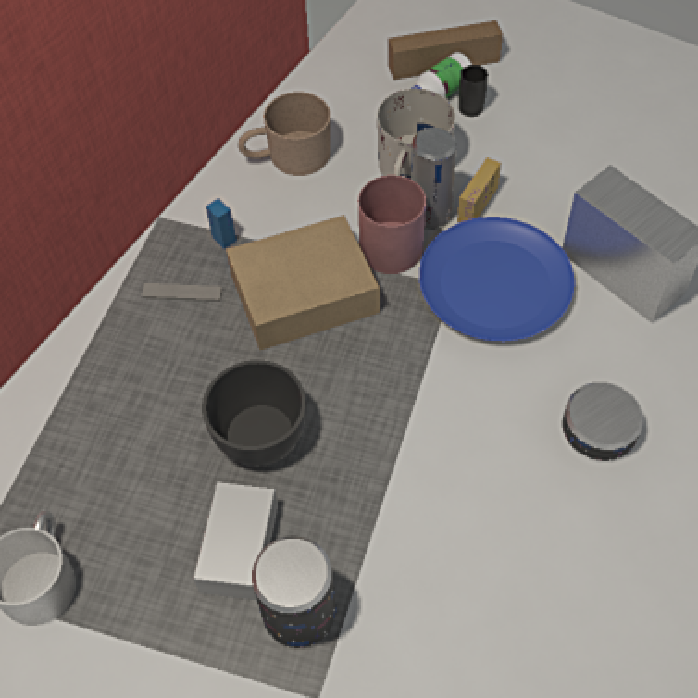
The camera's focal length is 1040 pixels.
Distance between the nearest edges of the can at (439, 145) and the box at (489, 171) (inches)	0.4
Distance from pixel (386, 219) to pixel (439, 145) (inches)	5.4
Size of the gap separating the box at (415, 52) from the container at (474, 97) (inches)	2.4
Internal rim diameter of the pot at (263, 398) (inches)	4.0
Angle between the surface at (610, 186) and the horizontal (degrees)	0
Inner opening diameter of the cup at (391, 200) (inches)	3.1
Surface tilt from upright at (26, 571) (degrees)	89
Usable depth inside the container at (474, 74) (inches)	2.2
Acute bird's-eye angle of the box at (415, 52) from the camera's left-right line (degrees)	13
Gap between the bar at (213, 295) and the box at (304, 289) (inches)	0.6
